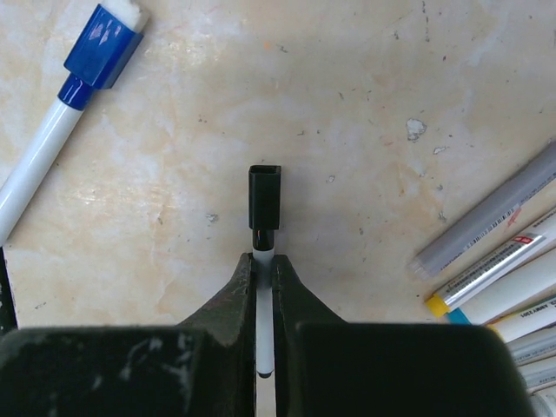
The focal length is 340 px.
The distance from the camera to the spot at pixel x=193, y=155 is 133 millimeters.
The camera is separated from the spot at pixel x=69, y=305 by 151 millimeters.
Of the spot at pixel x=198, y=109 and the spot at pixel x=517, y=301, the camera is farther from the spot at pixel x=517, y=301.
The actual distance between the spot at pixel x=198, y=109 and the spot at pixel x=193, y=155 is close to 17 millimeters.
In camera coordinates, the spot at pixel x=465, y=309 has a depth of 164 millimeters.
Of the pair the spot at pixel x=369, y=180 and the spot at pixel x=443, y=321, the one farther out is the spot at pixel x=443, y=321.
